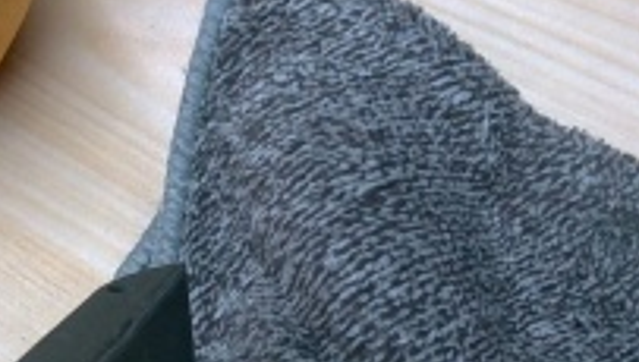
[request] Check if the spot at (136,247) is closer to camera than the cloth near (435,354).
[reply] No
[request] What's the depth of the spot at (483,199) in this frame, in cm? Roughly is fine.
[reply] 14 cm
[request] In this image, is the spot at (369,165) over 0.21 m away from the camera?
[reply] No
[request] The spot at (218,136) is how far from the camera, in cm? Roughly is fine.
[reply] 15 cm
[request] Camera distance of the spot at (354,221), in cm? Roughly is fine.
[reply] 13 cm
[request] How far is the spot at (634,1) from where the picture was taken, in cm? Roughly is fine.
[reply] 20 cm
